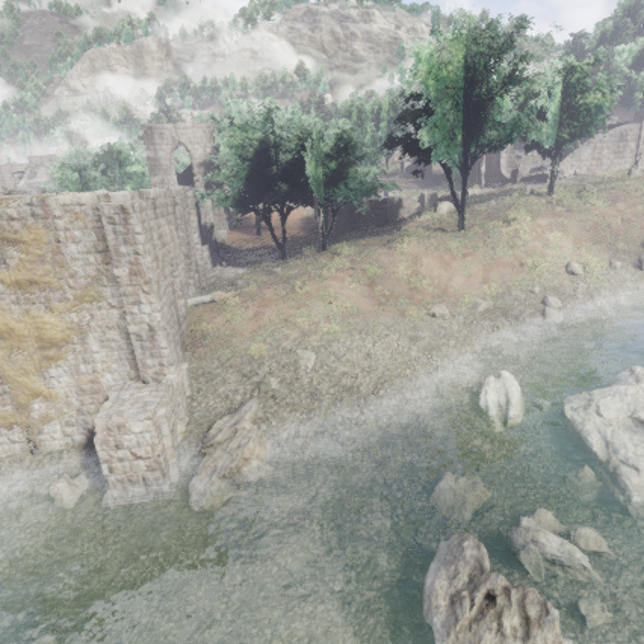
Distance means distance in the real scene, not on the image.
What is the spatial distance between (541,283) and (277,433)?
65.0ft

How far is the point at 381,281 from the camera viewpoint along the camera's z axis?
29.3 m

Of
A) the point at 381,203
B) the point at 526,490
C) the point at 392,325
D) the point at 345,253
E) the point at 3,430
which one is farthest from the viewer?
the point at 381,203

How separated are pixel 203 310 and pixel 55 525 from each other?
42.0 ft

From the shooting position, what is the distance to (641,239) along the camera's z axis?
33.1 m

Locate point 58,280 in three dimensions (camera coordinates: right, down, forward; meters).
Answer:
(-9.58, -1.42, 18.43)

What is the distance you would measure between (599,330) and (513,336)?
4.86 meters

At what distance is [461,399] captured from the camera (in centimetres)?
2015

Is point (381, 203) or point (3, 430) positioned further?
point (381, 203)

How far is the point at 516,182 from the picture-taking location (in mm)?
49940

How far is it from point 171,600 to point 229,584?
5.29 feet

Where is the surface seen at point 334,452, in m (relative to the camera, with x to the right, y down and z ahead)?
(0.50, 4.95, 17.74)

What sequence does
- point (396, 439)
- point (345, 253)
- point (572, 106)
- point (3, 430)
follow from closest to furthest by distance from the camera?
point (396, 439)
point (3, 430)
point (345, 253)
point (572, 106)

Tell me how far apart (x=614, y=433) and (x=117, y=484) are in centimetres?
1747

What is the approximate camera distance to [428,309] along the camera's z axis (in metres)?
28.0

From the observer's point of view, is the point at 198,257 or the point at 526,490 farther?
the point at 198,257

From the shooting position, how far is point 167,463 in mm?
17267

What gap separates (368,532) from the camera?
1414 cm

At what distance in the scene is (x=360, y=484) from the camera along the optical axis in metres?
16.1

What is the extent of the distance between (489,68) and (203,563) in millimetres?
29523

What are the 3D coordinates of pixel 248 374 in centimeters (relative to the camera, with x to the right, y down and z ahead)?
(-336, 249, 2246)

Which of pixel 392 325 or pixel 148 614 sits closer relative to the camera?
pixel 148 614

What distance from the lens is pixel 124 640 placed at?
12136mm
